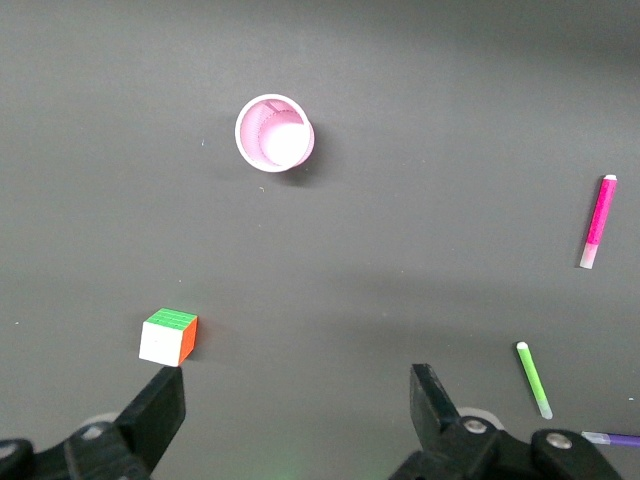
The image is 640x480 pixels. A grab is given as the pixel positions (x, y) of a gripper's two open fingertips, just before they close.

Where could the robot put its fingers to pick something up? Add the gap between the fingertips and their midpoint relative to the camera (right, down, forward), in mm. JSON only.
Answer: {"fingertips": [[227, 143], [268, 143]], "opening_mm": 53, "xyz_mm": [-96, -127, 490]}

